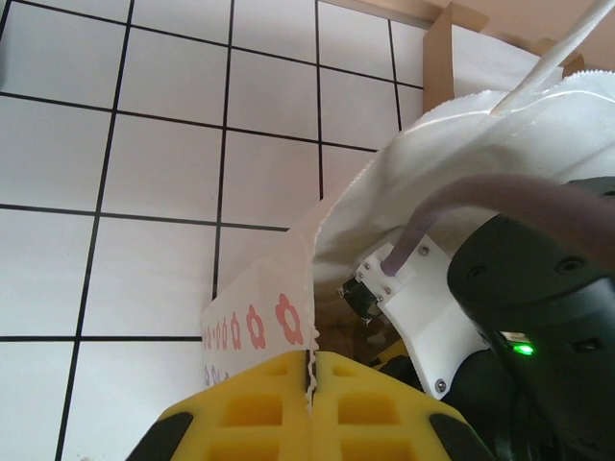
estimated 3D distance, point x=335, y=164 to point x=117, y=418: 0.296 metres
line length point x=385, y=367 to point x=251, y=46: 0.358 metres
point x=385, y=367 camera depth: 0.210 metres
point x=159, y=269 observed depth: 0.318 metres
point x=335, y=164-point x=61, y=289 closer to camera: Point x=61, y=289
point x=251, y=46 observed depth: 0.412 metres
